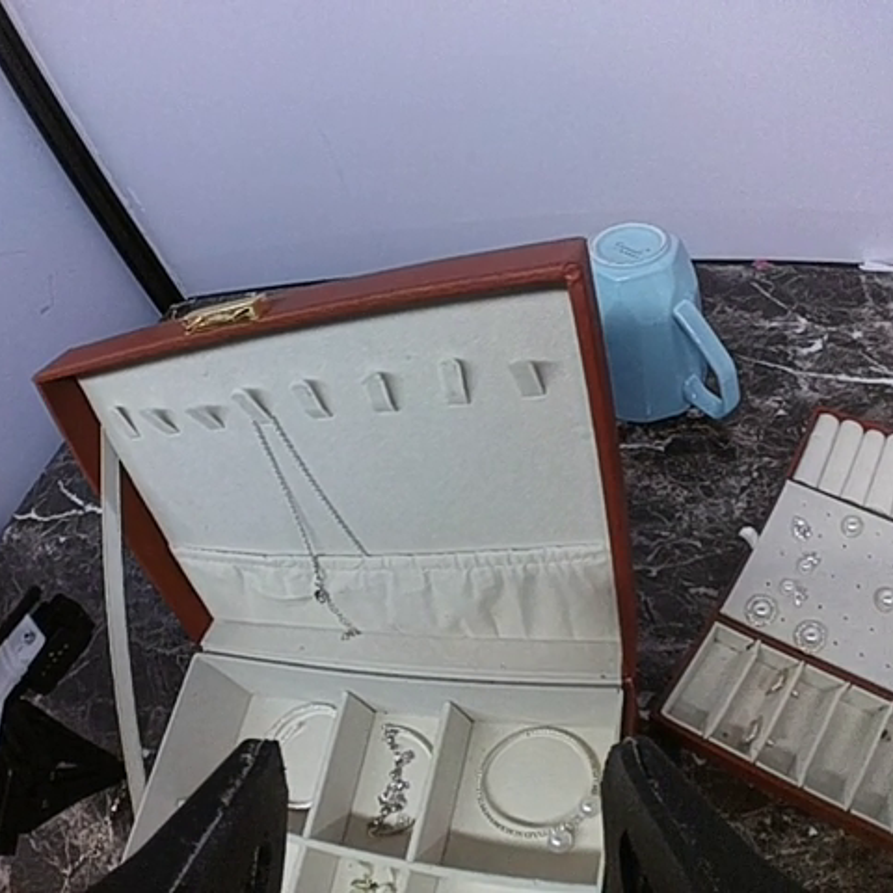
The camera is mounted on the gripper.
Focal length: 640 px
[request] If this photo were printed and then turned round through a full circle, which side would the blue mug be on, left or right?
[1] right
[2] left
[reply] 1
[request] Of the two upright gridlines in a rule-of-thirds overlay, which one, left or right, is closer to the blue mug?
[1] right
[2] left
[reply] 1
